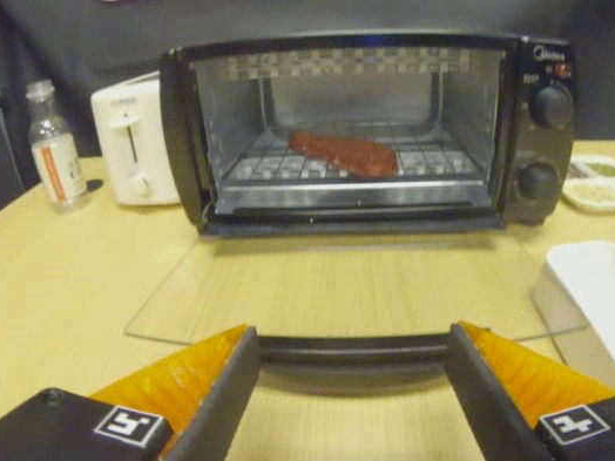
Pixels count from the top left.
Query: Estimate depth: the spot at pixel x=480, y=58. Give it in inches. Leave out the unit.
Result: 10.8
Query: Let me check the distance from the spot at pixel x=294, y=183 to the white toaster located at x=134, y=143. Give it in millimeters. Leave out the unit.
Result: 195
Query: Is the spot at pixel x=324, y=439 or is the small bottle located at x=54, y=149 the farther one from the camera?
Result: small bottle located at x=54, y=149
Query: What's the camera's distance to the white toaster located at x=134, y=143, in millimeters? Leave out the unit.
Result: 383
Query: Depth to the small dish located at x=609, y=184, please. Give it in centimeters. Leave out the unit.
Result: 34.6
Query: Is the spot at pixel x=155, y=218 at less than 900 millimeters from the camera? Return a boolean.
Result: True
